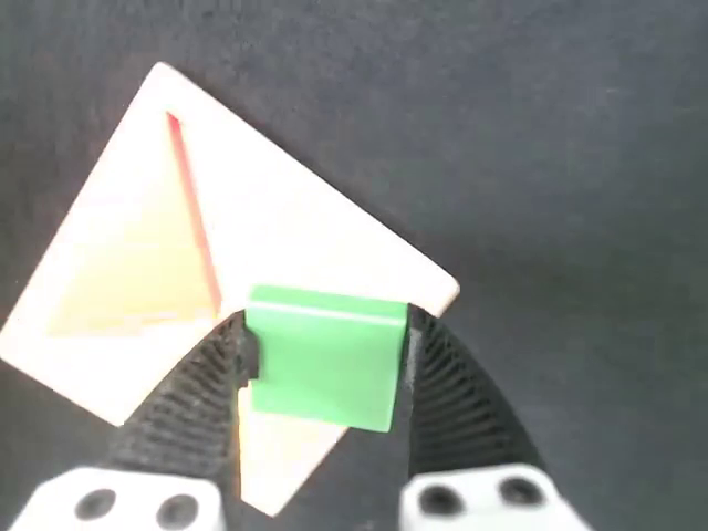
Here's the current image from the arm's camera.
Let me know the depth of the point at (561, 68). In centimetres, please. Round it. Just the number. 17
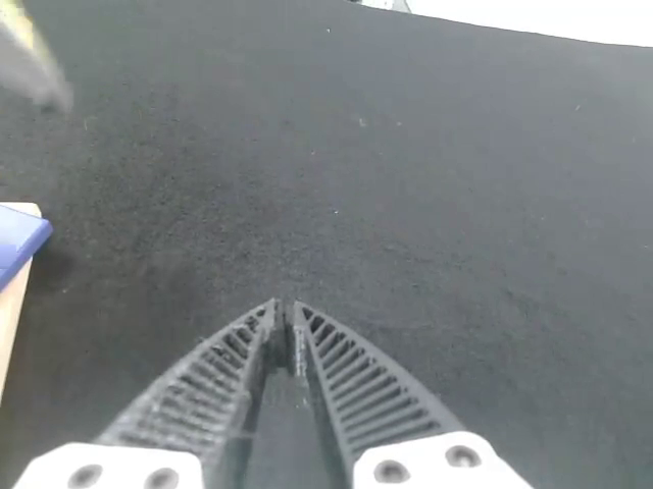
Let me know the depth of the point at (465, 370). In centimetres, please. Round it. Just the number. 20
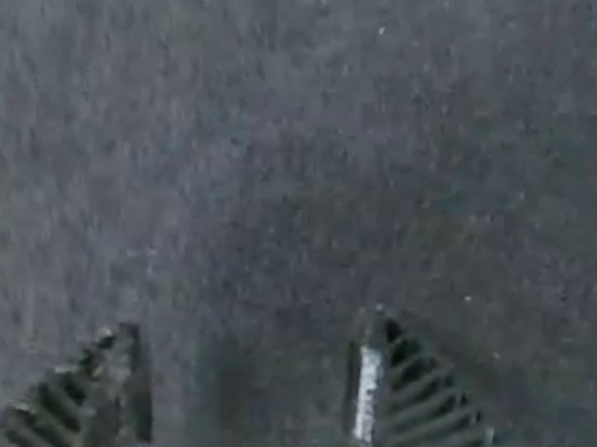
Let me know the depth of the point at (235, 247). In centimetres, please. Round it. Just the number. 14
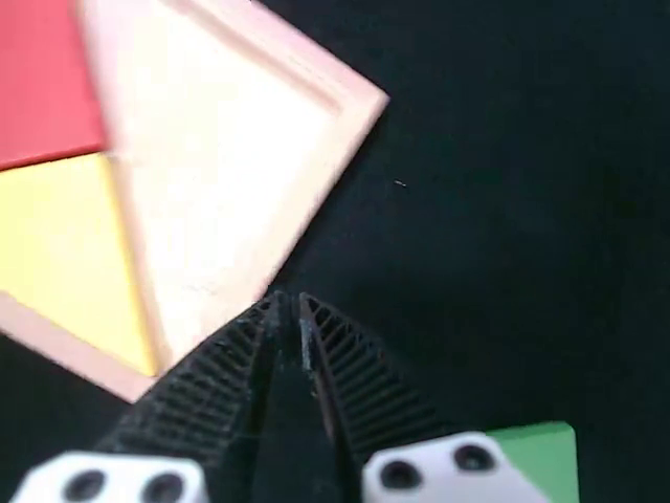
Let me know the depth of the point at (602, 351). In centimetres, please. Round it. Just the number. 17
